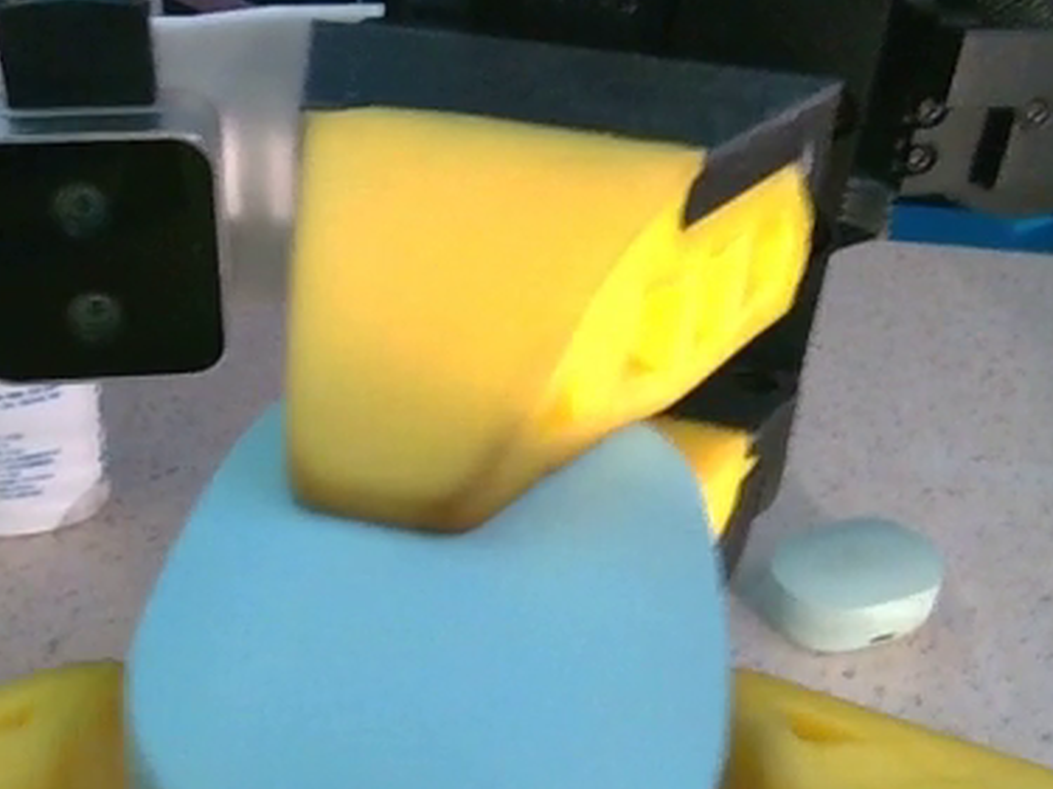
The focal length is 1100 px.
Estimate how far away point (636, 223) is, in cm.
8.4
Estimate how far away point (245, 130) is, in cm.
16.7
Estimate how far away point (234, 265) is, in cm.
17.1
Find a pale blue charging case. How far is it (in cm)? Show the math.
Position in the image: (428, 759)
Edge pixels: (127, 707), (725, 707)
Apparent size = 725 − 127 = 598 px
True size ≈ 3.6 cm
Depth = focal length × true size / apparent size = 1100 × 3.6 / 598 = 6.6 cm
